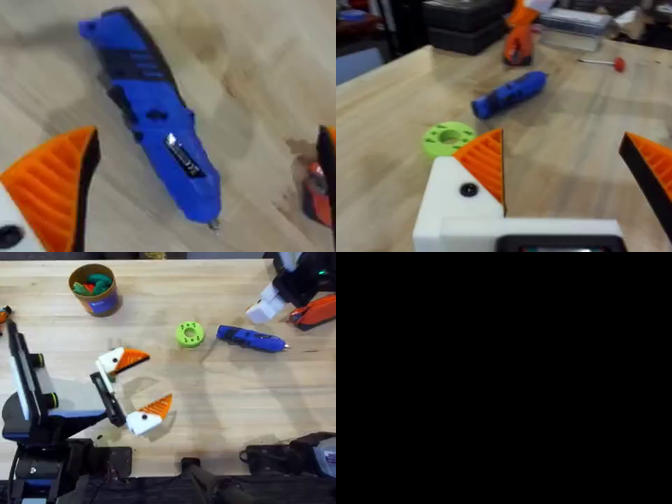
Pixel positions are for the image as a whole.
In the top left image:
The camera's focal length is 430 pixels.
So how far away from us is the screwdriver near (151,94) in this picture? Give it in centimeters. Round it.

It's 35 centimeters away.

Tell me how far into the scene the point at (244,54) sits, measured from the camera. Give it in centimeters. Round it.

Approximately 40 centimeters.

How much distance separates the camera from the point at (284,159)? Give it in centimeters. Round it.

About 44 centimeters from the camera.

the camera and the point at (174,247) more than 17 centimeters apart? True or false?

True.

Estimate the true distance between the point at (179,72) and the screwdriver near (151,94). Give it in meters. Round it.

0.05 meters

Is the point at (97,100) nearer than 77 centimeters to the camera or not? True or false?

True.

